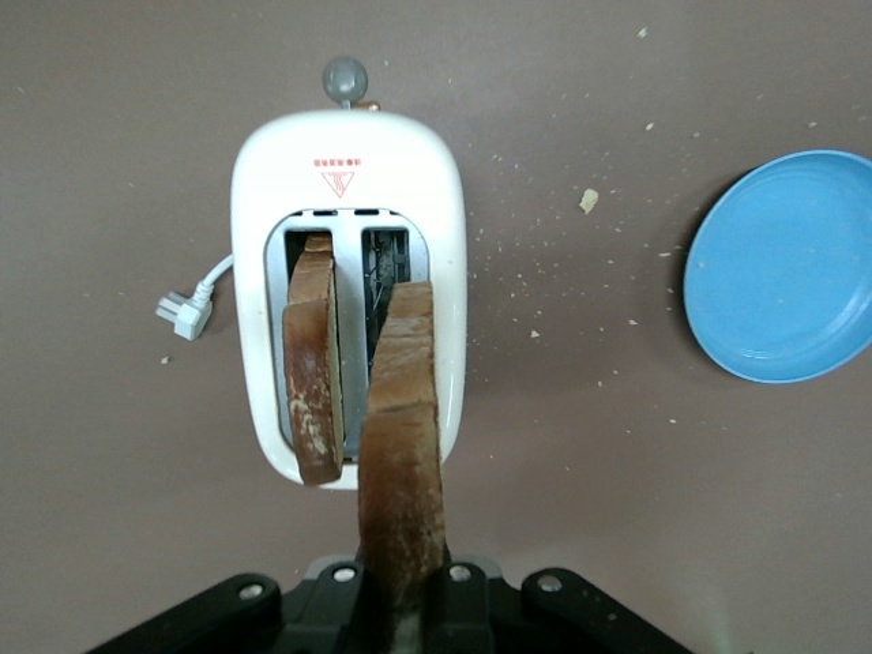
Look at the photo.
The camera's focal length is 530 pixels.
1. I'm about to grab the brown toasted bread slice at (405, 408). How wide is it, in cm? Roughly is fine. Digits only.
2
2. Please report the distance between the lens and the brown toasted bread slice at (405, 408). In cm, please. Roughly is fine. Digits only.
12
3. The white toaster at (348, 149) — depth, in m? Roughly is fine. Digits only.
0.27
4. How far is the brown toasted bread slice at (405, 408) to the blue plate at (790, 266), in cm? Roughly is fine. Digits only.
47
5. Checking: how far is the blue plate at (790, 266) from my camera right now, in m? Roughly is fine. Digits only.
0.46
